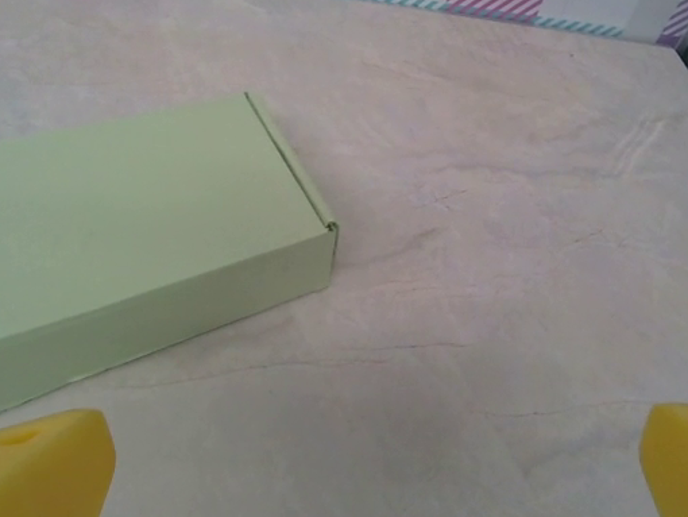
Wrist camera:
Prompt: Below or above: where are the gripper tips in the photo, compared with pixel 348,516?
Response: above

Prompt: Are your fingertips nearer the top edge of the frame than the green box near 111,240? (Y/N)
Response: N

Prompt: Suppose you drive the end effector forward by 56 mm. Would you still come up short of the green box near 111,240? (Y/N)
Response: Y

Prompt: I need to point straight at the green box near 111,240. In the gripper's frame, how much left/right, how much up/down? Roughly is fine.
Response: left: 0.10 m and down: 0.02 m

